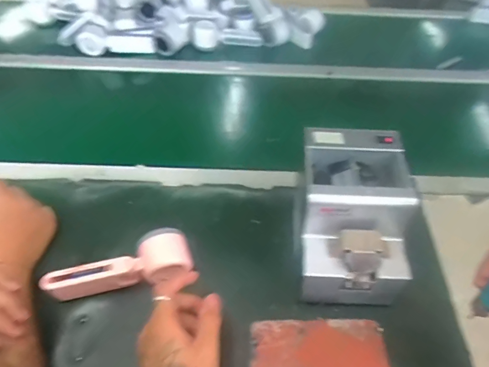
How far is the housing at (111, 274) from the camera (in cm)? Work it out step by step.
Edge pixels: (51, 296), (187, 242)
Real size ≈ 18.3 cm
Size in the image = √((187 - 51)² + (296 - 242)²) = 146 px
Focal length ≈ 360 px
Distance from the camera = focal length × real size / size in the image = 360 × 18.3 / 146 = 45.1 cm
